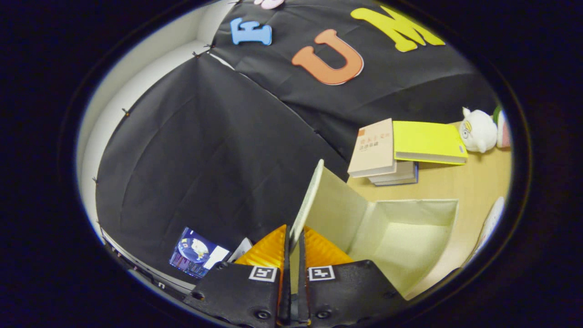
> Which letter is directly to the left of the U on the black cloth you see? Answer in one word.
F
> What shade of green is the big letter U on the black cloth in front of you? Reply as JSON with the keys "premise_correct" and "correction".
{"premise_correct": false, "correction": "The letter U is orange, not green."}
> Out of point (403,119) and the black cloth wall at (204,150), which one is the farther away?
the black cloth wall at (204,150)
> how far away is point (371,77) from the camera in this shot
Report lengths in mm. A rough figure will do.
432 mm
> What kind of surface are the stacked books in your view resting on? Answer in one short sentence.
They are resting on a light wood-coloured tabletop.
